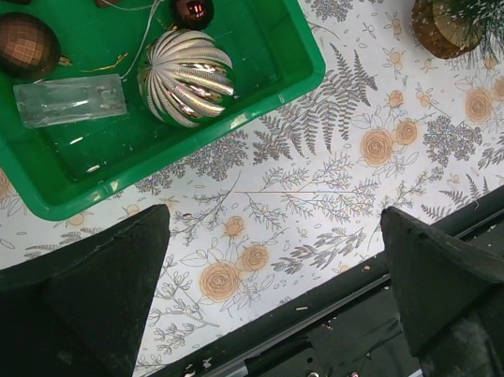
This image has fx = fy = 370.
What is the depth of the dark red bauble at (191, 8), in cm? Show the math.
Actual size ≈ 3.6 cm
Edges: (169, 4), (214, 12)
Size in the image = √((214 - 169)² + (12 - 4)²) = 46 px
Distance = focal length × actual size / size in the image = 370 × 3.6 / 46 = 29.0 cm
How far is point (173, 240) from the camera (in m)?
0.342
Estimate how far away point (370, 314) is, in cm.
41.5
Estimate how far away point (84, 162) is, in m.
0.312
